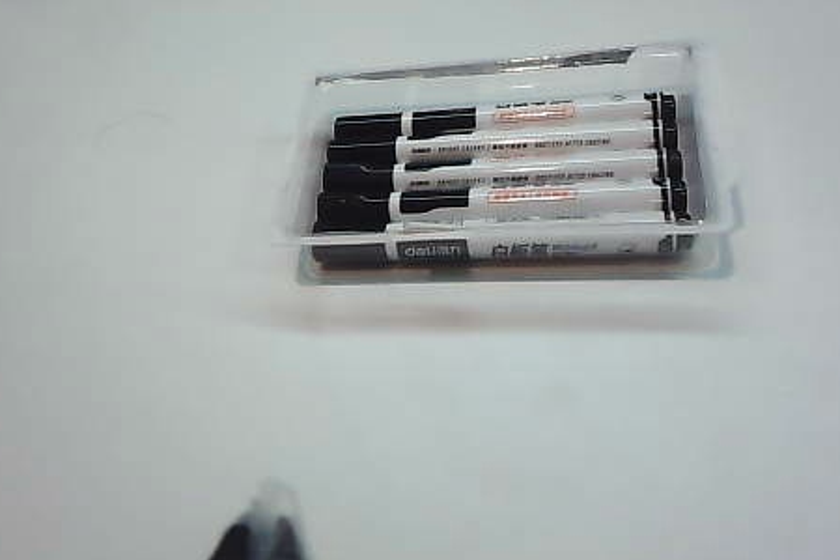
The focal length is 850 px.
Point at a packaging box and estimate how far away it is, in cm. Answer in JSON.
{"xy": [704, 228], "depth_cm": 30.5}
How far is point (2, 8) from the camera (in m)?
0.56
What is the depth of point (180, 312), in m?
0.36
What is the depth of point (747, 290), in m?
0.30
